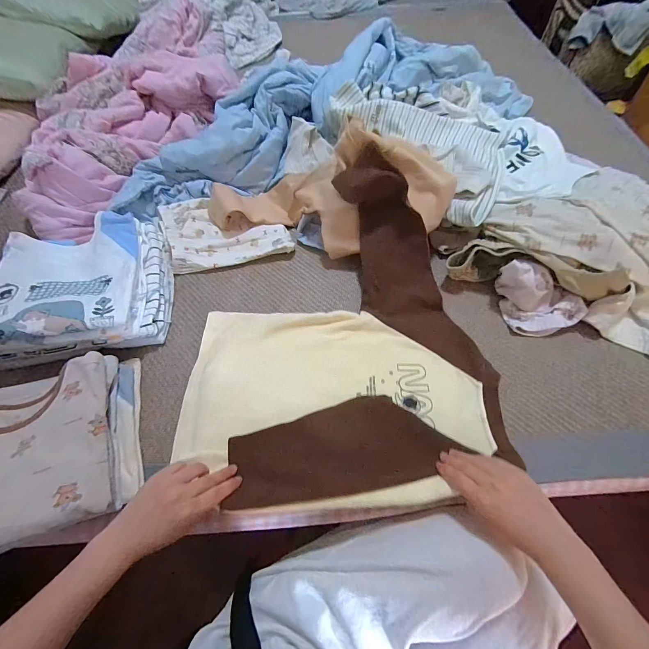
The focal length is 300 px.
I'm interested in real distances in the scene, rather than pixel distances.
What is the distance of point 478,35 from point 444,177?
4.077 feet

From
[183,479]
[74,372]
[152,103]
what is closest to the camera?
[183,479]

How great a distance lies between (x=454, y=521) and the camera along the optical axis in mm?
373

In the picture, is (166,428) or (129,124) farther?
(129,124)

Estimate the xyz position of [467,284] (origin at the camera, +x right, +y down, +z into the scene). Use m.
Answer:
(0.278, -0.079, 0.590)

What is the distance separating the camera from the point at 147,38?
1.027 m

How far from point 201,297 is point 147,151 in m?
0.422

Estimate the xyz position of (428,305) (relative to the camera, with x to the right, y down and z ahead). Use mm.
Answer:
(179, -32, 523)

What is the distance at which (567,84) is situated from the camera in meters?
1.058

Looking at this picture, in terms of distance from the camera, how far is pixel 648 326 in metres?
0.505

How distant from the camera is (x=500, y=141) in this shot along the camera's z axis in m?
0.644

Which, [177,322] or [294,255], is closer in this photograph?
[177,322]

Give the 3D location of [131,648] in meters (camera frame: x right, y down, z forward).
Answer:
(-0.414, 0.697, 0.649)

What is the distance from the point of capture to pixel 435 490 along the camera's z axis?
0.384 metres

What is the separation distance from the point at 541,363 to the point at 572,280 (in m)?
0.147

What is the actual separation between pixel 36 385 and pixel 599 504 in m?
1.618

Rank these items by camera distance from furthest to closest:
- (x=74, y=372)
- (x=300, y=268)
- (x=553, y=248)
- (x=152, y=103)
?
(x=152, y=103)
(x=300, y=268)
(x=553, y=248)
(x=74, y=372)

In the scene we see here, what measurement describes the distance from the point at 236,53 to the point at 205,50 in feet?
0.829

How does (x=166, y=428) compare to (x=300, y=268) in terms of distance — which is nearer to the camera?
(x=166, y=428)

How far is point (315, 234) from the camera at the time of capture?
644 mm

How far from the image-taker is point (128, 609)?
2.199ft

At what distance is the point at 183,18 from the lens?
1.018 meters

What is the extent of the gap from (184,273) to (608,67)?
2.594 m
